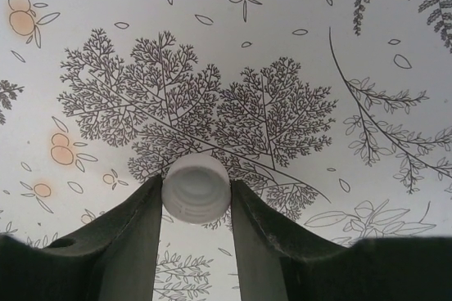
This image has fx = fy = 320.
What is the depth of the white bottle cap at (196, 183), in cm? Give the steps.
True size ≈ 3.1 cm
Edge pixels: (196, 154), (196, 223)
Size in pixels = 223 - 154 = 69 px
Distance from the camera = focal length * true size / size in pixels = 320 * 3.1 / 69 = 14.4 cm
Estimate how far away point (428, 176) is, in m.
0.15
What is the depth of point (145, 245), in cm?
10.1
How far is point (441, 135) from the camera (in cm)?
14.1
